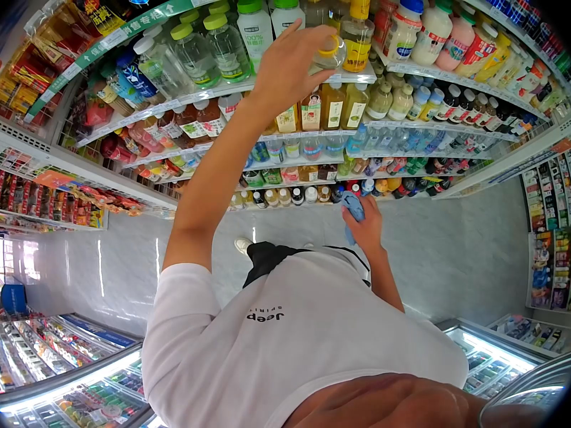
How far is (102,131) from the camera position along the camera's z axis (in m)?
0.43

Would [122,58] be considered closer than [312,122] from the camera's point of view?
Yes

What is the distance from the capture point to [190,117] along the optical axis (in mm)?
523

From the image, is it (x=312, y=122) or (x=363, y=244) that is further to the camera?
(x=312, y=122)

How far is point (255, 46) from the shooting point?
0.31m

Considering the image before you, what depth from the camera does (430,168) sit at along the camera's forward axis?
1.02m

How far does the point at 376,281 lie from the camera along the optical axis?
0.47 metres

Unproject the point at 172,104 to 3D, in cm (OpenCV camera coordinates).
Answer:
(-26.1, -25.8, 41.5)

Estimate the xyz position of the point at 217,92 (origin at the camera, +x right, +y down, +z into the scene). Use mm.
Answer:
(-150, -275, 422)

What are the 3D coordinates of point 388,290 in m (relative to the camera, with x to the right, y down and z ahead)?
(0.242, 0.176, 0.450)

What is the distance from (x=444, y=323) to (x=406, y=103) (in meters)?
1.90

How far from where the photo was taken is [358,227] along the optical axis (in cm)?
47.9

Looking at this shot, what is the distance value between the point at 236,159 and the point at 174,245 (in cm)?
16.0

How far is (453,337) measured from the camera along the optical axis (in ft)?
3.41

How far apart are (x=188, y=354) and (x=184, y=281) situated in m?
0.10

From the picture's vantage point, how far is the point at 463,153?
2.538 ft

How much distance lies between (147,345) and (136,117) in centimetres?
51.6

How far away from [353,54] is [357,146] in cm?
46.8

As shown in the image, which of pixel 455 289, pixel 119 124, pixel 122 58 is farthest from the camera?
pixel 455 289

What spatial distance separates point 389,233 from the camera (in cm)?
160.5

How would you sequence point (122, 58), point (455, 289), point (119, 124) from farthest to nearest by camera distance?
point (455, 289) → point (119, 124) → point (122, 58)

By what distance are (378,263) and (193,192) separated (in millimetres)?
414
